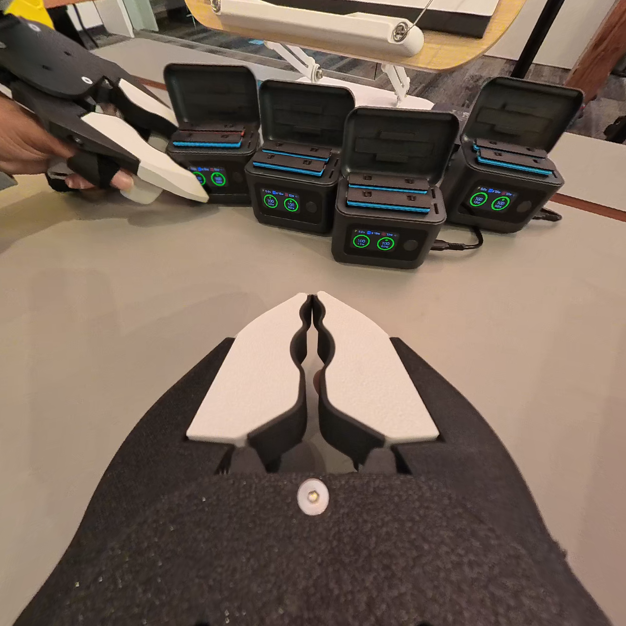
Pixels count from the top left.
Q: Estimate how far from the lens the wooden board near x=440, y=50 is.
A: ~21.8 cm
Q: between the surface at x=241, y=350 and the grey table near x=135, y=288 which is further from camera
A: the grey table near x=135, y=288
Q: I need to know: is the surface at x=413, y=43 nearer the camera than the surface at x=117, y=586 is?
A: nope
Q: What's the distance from my viewpoint to the surface at x=78, y=373?
A: ~16.8 cm
Q: Between the surface at x=370, y=334 and the surface at x=29, y=471, what's closest to the camera?
A: the surface at x=370, y=334
Q: Say the depth of the surface at x=485, y=229.
A: ~24.2 cm
Q: Calculate the distance from the wooden board near x=440, y=50 to the surface at x=117, y=586.
A: ~34.2 cm
